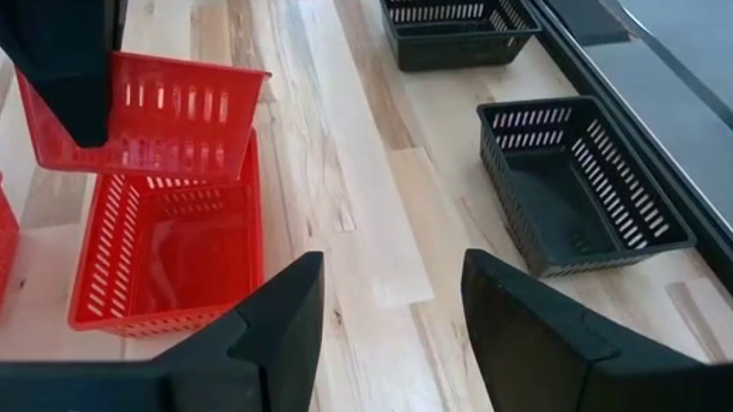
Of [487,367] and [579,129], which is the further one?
[579,129]

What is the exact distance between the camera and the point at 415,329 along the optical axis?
1.079 ft

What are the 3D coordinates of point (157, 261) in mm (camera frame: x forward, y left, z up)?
(340, 157, -42)

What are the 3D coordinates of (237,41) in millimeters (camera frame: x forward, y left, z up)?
(511, 146, 186)

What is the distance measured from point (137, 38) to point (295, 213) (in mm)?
307

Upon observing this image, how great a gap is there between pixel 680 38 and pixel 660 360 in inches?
109.35

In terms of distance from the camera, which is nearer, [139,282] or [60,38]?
[60,38]

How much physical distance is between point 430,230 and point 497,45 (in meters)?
0.237

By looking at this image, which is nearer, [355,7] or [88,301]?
[88,301]

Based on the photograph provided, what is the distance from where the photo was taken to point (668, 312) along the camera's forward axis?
1.147 ft

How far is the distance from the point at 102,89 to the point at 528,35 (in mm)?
430

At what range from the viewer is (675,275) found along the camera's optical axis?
0.369 m

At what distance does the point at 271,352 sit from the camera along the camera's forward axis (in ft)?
0.203

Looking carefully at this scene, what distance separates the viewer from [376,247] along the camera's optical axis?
14.39 inches

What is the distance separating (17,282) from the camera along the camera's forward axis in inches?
12.83

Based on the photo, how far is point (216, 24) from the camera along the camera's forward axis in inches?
20.83

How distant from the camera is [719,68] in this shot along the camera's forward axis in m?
2.122
